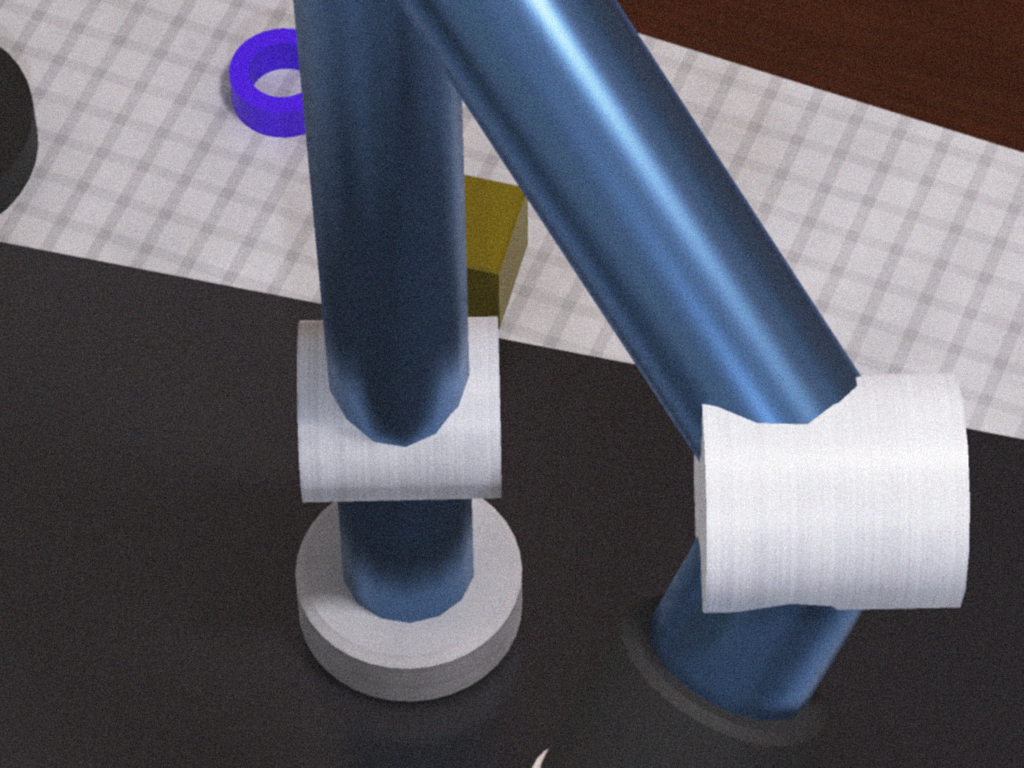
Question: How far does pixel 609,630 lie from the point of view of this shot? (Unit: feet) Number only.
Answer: 5.8

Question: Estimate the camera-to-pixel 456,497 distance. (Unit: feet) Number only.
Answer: 5.4

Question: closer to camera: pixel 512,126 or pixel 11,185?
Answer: pixel 512,126

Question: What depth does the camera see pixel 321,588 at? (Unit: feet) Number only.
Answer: 5.7

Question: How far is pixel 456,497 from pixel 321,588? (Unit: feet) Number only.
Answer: 0.4

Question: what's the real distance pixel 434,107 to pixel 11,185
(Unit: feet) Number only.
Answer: 1.7

